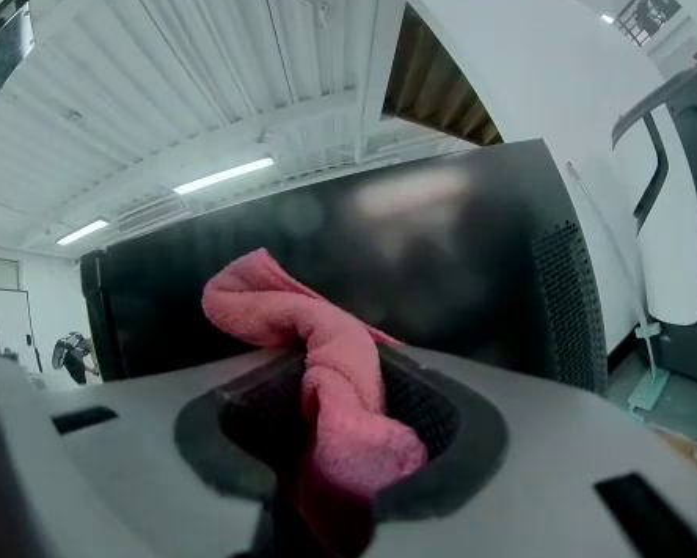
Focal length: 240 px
**Question:** what depth is point column 217, row 109 at
(in centimeters)
**Answer:** about 168 centimeters

**Question:** depth check: the pink cloth at column 321, row 373 vs point column 253, row 85, which is farther
**Answer:** point column 253, row 85

**Question:** distance from camera to point column 228, row 139 in centimeters?
**Answer:** about 200 centimeters

**Question:** Compared with point column 531, row 172, is point column 170, row 200 closer to the camera? Return a boolean.
**Answer:** false

**Question:** Need depth of point column 353, row 132 from the camera. (in centimeters)
**Answer:** about 278 centimeters

**Question:** Distance of point column 223, row 198 from camera < 200 centimeters? Return a boolean.
**Answer:** false

**Question:** What's the as-the-crow-flies distance from point column 253, row 85 to the pink cloth at column 321, row 373 in centimeters?
**Answer:** about 243 centimeters

**Question:** Based on this photo, what's the distance between point column 217, row 109 and point column 228, row 139 in centimeters?
**Answer:** about 35 centimeters

